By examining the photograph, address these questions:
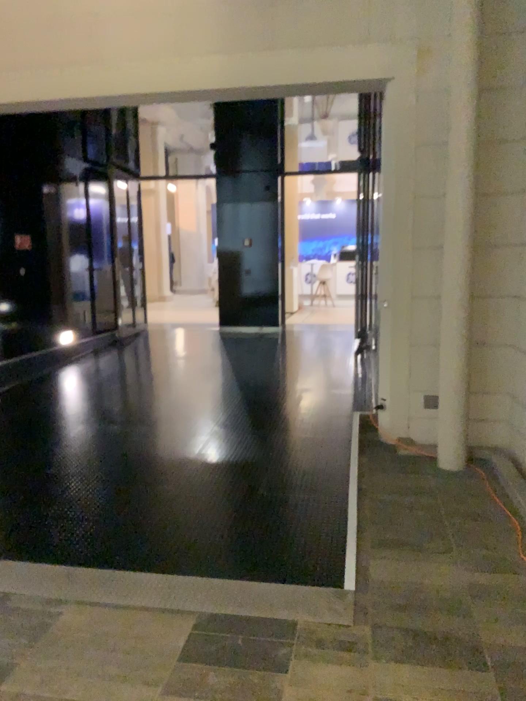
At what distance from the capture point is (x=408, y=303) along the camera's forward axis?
4824 millimetres

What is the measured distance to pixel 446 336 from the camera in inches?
169

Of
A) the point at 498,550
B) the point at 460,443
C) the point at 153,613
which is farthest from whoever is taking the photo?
the point at 460,443

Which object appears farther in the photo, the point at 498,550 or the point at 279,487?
the point at 279,487

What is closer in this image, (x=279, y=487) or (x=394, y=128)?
(x=279, y=487)

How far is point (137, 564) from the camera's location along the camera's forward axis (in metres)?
3.05

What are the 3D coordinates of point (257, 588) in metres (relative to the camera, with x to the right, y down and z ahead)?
(-0.02, 1.16, 2.78)

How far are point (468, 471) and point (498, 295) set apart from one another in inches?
54.6

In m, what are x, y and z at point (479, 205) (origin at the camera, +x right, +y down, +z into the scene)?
(1.73, -1.10, 4.71)

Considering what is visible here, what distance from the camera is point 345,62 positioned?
4672mm

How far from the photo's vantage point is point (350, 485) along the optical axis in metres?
3.99

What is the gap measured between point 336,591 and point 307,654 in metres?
0.46

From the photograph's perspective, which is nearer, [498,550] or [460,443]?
[498,550]

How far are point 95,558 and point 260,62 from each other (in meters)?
3.90

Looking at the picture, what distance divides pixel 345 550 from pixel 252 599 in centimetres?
67

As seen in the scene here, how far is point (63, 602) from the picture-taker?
107 inches

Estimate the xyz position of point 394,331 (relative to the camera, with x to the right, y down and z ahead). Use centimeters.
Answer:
(110, -10, 492)

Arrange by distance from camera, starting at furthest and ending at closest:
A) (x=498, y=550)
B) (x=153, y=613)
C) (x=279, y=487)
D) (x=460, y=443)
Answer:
(x=460, y=443), (x=279, y=487), (x=498, y=550), (x=153, y=613)

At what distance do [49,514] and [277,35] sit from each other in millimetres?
4010

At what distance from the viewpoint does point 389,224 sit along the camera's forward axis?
191 inches

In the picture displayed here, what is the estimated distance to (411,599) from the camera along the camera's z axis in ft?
9.00

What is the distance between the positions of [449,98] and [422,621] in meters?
3.36

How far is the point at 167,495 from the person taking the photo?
3801mm
